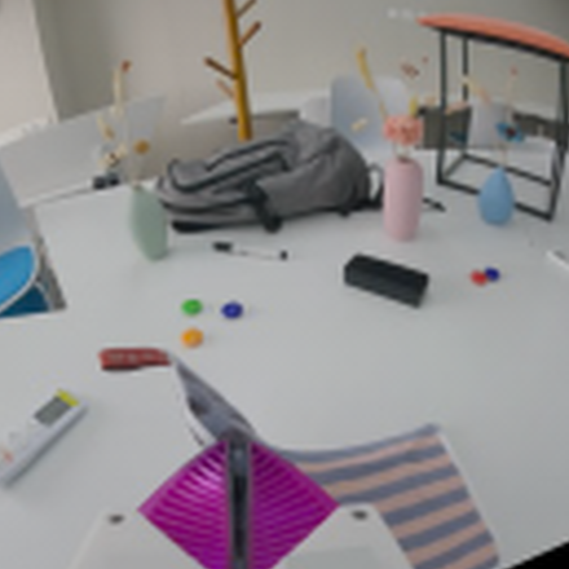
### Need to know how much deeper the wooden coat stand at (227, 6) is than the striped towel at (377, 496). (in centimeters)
It's 68.0 centimeters deeper.

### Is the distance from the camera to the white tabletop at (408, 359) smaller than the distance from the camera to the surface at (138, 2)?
yep

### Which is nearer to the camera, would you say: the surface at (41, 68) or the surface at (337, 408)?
I'd say the surface at (337, 408).

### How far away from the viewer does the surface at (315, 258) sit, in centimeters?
About 68.5 centimeters.

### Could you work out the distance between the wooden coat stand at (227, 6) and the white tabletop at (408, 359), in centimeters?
Approximately 116.1 centimeters.

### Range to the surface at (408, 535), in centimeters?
Estimated at 27.2 centimeters.

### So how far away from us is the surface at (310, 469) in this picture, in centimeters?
I'd say 34.0 centimeters.

